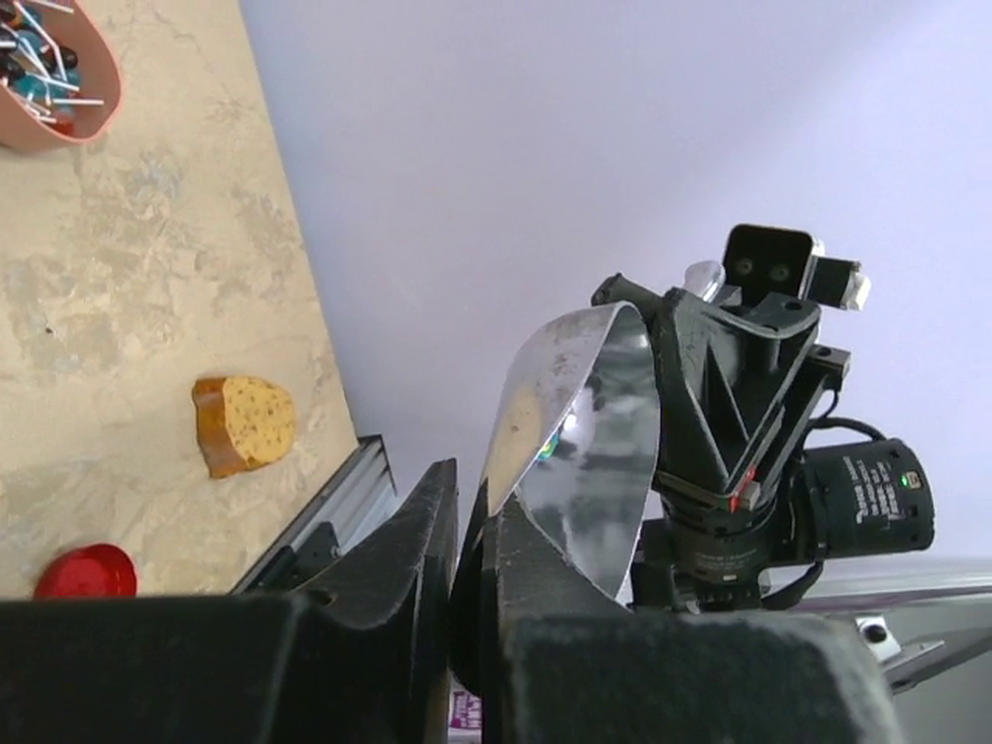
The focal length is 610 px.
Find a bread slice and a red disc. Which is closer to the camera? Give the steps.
Bread slice: at (245, 414), depth ≈ 53.1 cm
Red disc: at (95, 569), depth ≈ 38.9 cm
Compare the depths: 38.9 < 53.1
Closer: red disc
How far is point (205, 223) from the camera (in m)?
0.551
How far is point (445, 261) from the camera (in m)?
0.764
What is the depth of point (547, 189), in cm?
72.2
